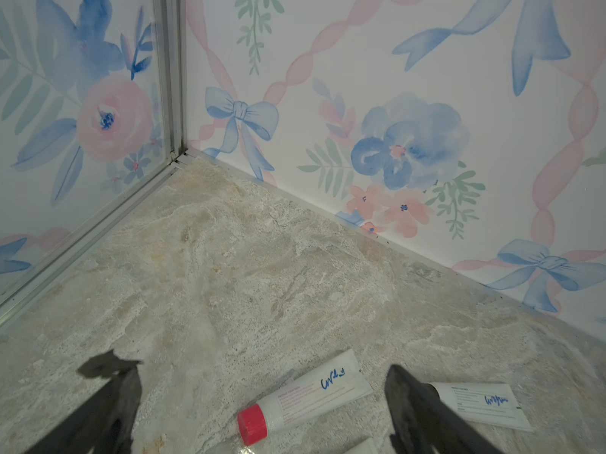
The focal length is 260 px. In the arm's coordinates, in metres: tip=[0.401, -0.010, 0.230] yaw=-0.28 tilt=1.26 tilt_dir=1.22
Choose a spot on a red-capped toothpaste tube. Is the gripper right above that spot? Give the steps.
Red-capped toothpaste tube: pixel (303, 397)
Spot straight below the gripper: (221, 448)
Gap right in the picture ~ 0.076 m
Gap up in the picture ~ 0.036 m
Picture right, in the arm's axes = (cos(yaw), sin(yaw)) = (cos(-0.28), sin(-0.28)) = (0.961, -0.276)
Picture up, in the arm's axes = (-sin(yaw), cos(yaw)) = (0.276, 0.961)
Move = gap right * picture right + gap up * picture up = 0.076 * (0.961, -0.276) + 0.036 * (0.276, 0.961) = (0.083, 0.014) m
New position = tip + move = (0.401, -0.010) + (0.083, 0.014) = (0.484, 0.004) m
Length of the move = sqrt(0.083**2 + 0.014**2) = 0.084 m
Lined up (within 0.02 m)? 0.084 >= 0.02, so no
